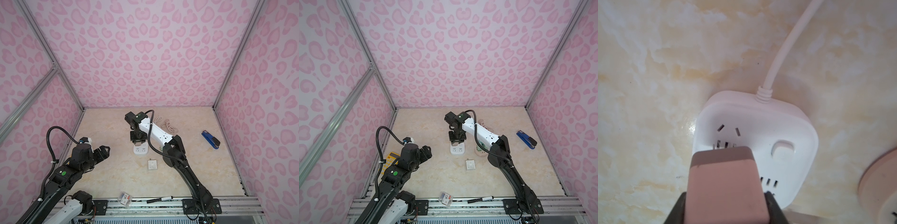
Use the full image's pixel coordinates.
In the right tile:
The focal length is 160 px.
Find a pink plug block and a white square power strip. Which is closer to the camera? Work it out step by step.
Pink plug block: pixel (721, 190), depth ≈ 8.2 cm
White square power strip: pixel (783, 126), depth ≈ 11.7 cm
Comparison: 8.2 < 11.7
Answer: pink plug block
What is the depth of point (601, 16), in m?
0.132
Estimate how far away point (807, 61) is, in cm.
12.5
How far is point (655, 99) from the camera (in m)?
0.156
